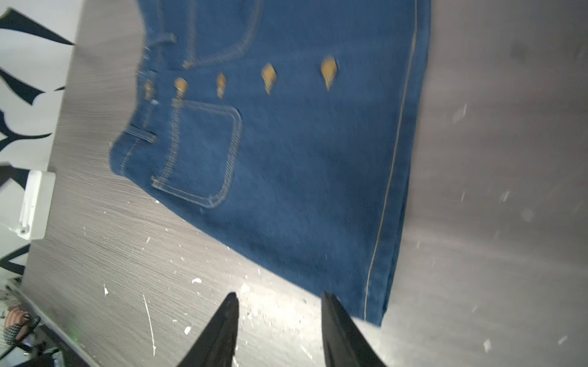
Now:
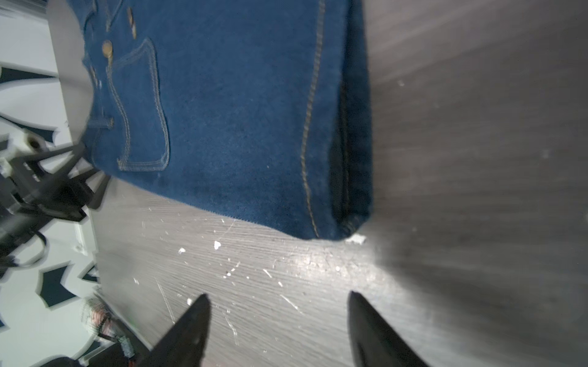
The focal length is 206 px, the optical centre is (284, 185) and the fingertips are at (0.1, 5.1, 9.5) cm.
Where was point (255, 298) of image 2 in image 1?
[272, 342]
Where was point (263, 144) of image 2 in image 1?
[325, 238]
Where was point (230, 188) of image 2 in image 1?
[287, 257]
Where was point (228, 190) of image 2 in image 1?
[285, 258]
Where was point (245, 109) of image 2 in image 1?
[315, 207]
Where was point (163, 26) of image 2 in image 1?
[256, 112]
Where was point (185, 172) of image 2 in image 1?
[237, 222]
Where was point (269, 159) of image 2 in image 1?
[328, 250]
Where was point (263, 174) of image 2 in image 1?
[321, 259]
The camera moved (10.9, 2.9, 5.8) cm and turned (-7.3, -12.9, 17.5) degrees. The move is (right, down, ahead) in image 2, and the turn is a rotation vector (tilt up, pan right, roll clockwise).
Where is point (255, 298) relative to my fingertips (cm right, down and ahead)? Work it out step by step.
Same point in image 1: (272, 342)
Lens distortion: small
Without the rotation = (272, 342) rotated by (7.3, 12.9, -17.5) degrees = (359, 299)
Disparity in x = 359 − 255 = 104 px
Pixels from centre = 359 − 284 = 75 px
Depth = (focal length × move right − pixels from centre × move ahead) ÷ disparity = (206 × 10.9 − 75 × 5.8) ÷ 104 = (2245.4 − 435) ÷ 104 = 1810.4 ÷ 104 = 17.4 cm
Right of the camera ≈ -2.4 cm
Down from the camera ≈ 8.9 cm
Offset = (right, down, depth) − fingertips = (-2.4, 8.9, 17.4) − (0.1, 5.1, 9.5) = (-2.5, 3.8, 7.9) cm
Between the fingers? no
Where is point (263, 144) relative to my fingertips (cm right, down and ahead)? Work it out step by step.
Same point in image 1: (325, 238)
Lens distortion: small
Without the rotation = (325, 238) rotated by (7.3, 12.9, -17.5) degrees = (386, 191)
Disparity in x = 386 − 263 = 123 px
Pixels from centre = 386 − 284 = 102 px
Depth = (focal length × move right − pixels from centre × move ahead) ÷ disparity = (206 × 10.9 − 102 × 5.8) ÷ 123 = (2245.4 − 591.6) ÷ 123 = 1653.8 ÷ 123 = 13.4 cm
Right of the camera ≈ -1.3 cm
Down from the camera ≈ -2.5 cm
Offset = (right, down, depth) − fingertips = (-1.3, -2.5, 13.4) − (0.1, 5.1, 9.5) = (-1.4, -7.6, 3.9) cm
Between the fingers? no
